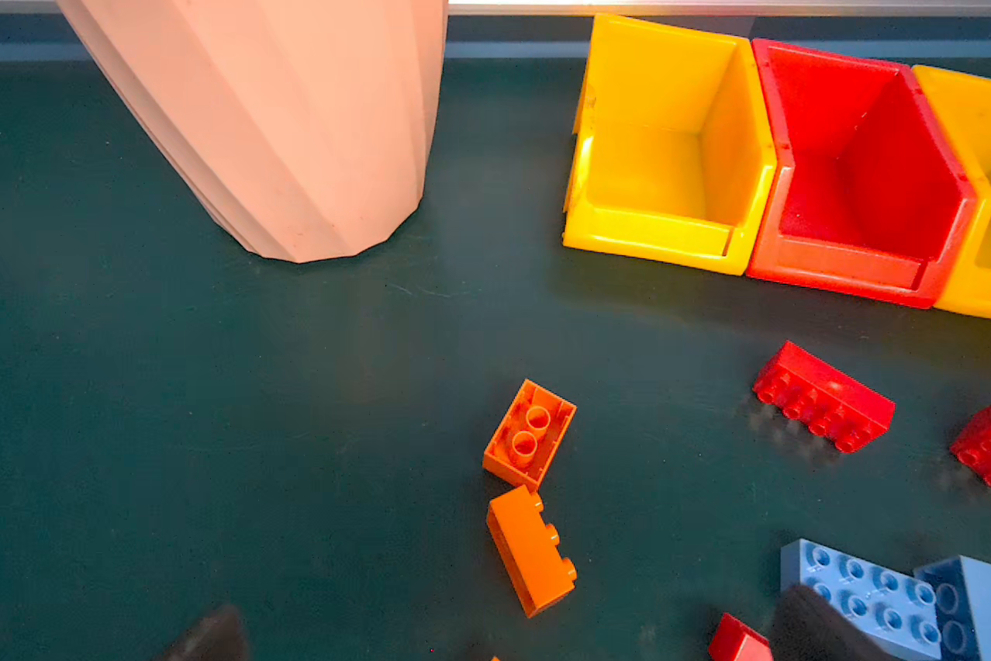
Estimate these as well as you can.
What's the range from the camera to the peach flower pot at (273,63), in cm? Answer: ~22.0 cm
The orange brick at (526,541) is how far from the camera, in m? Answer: ~0.238 m
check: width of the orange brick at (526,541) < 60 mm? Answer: Yes
